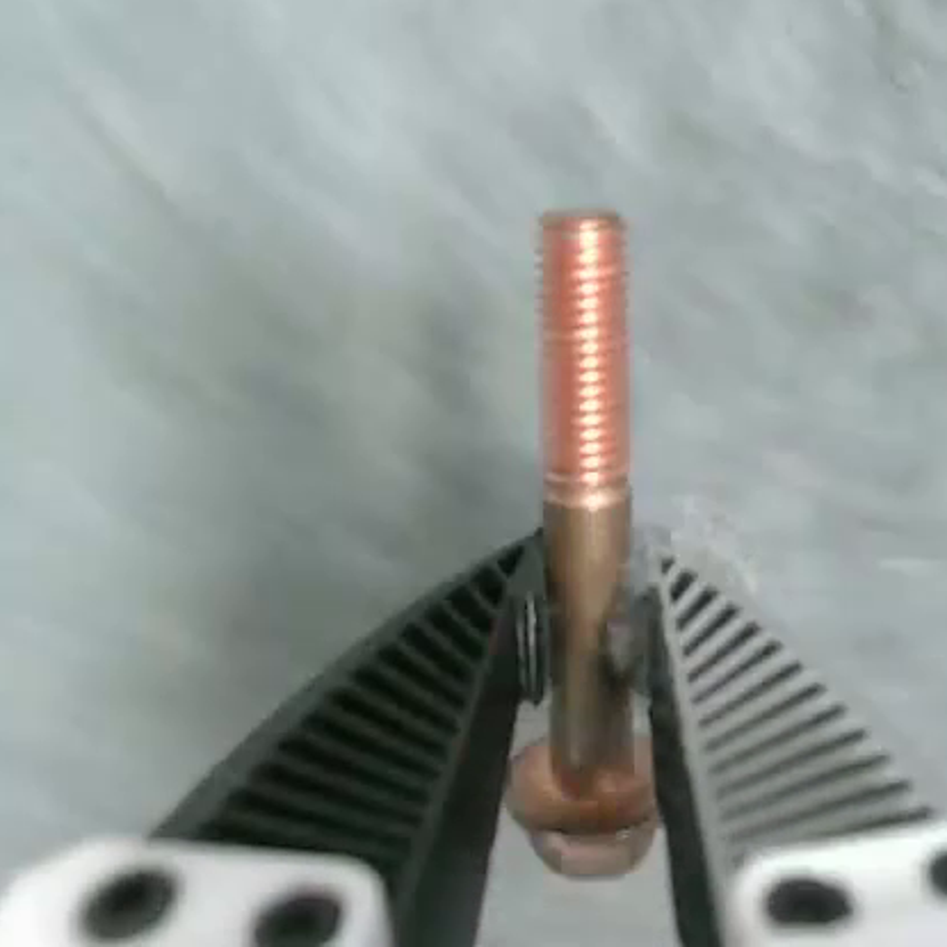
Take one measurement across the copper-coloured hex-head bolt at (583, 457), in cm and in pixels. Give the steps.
Physical size ≈ 8.1 cm
Edge pixels: (583, 211), (583, 872)
Size in the image = 872 - 211 = 661 px
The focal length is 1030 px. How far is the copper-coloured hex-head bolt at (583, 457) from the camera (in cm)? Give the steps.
Distance from the camera = focal length × physical size / size in the image = 1030 × 8.1 / 661 = 12.6 cm
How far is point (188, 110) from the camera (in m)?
0.21
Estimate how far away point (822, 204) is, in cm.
16.1
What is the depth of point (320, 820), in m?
0.08
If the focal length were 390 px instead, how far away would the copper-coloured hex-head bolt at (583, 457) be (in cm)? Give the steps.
Distance from the camera = focal length × physical size / size in the image = 390 × 8.1 / 661 = 4.8 cm
